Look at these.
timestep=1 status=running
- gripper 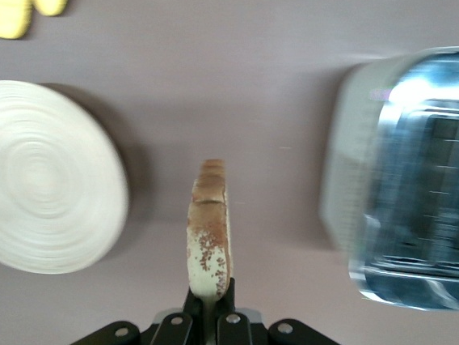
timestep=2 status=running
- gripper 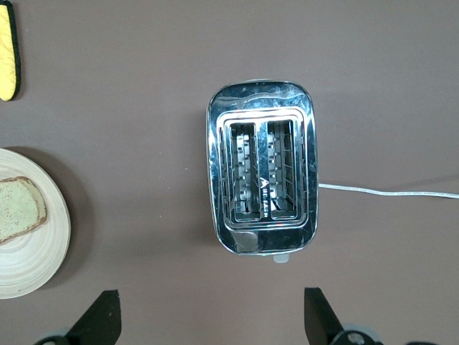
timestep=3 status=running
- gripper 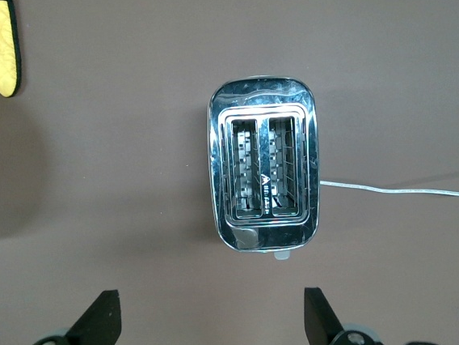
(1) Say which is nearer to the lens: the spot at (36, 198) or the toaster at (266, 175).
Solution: Looking at the spot at (36, 198) and the toaster at (266, 175), what sits nearer the lens is the toaster at (266, 175).
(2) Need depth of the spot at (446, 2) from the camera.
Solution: The distance from the camera to the spot at (446, 2) is 58.0 centimetres.
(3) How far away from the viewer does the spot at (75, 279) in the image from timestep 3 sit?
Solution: Looking through the camera, the spot at (75, 279) in the image from timestep 3 is about 65.5 centimetres away.
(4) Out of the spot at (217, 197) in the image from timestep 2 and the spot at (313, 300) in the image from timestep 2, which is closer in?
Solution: Between the spot at (217, 197) in the image from timestep 2 and the spot at (313, 300) in the image from timestep 2, the one more in the foreground is the spot at (313, 300) in the image from timestep 2.
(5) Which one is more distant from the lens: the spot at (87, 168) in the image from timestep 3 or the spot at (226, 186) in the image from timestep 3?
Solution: Out of the spot at (87, 168) in the image from timestep 3 and the spot at (226, 186) in the image from timestep 3, the one further from the camera is the spot at (87, 168) in the image from timestep 3.
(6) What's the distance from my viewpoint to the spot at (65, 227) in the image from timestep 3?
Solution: Looking through the camera, the spot at (65, 227) in the image from timestep 3 is about 64.4 centimetres away.
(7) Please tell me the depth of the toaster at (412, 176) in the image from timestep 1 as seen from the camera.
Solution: The z-distance from the camera to the toaster at (412, 176) in the image from timestep 1 is 28.3 centimetres.
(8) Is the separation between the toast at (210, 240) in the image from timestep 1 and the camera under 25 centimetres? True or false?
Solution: True
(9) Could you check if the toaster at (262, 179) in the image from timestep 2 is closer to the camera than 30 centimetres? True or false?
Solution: False
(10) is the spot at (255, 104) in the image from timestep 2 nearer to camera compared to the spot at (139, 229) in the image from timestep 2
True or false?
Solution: True
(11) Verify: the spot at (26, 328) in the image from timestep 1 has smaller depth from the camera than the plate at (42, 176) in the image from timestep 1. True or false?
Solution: False
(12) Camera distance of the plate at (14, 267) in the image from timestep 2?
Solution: The z-distance from the camera to the plate at (14, 267) in the image from timestep 2 is 63.3 centimetres.
